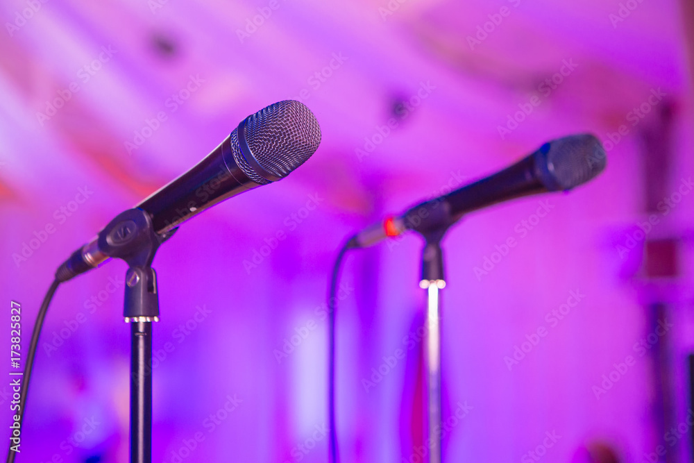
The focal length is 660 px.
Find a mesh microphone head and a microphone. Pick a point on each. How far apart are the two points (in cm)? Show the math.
Mesh microphone head: pixel (275, 141), depth ≈ 44.1 cm
Microphone: pixel (222, 173), depth ≈ 44.9 cm
Gap across the image ≈ 4.2 cm
Depth gap = 44.9 - 44.1 = 0.8 cm
Total distance = √(gap across the image² + depth gap²) = √(4.2² + 0.8²) = 4.3 cm
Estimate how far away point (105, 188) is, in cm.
62.1
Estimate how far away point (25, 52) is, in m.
0.596
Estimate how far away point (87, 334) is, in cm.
61.0
